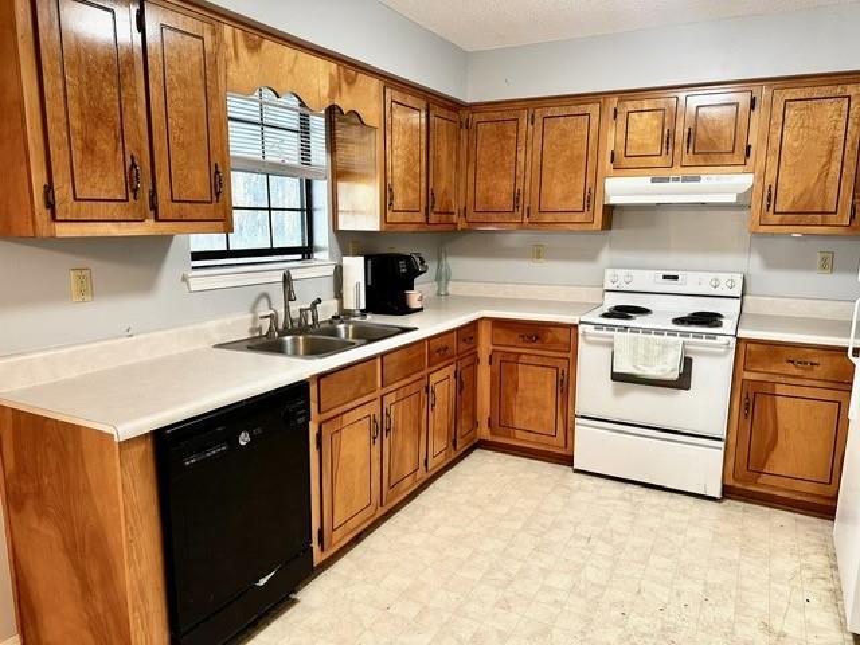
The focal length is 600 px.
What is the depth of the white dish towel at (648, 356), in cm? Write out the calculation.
Endpoints: (613, 353), (683, 359)
True size ≈ 35.9 cm
Apparent size = √((683 - 613)² + (359 - 353)²) = 70 px
Depth = focal length · true size / apparent size = 600 · 35.9 / 70 = 307.7 cm
